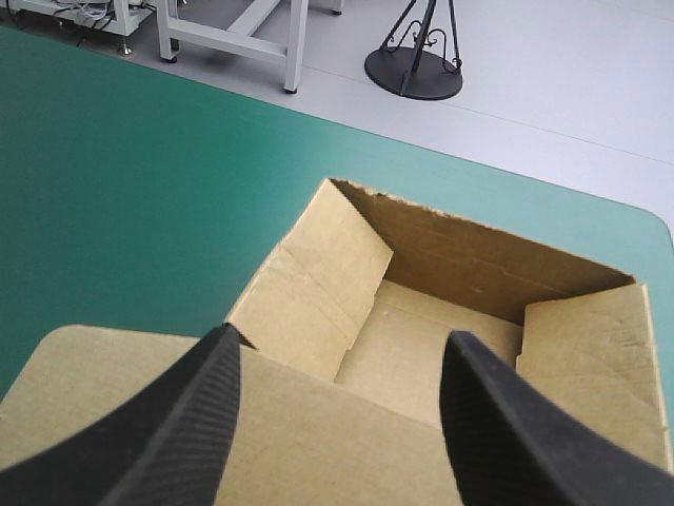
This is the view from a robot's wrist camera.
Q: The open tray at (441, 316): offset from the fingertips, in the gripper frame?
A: Right by 4.0 inches / down by 7.4 inches / forward by 13.5 inches
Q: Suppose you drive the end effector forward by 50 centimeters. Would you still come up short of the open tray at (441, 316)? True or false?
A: False
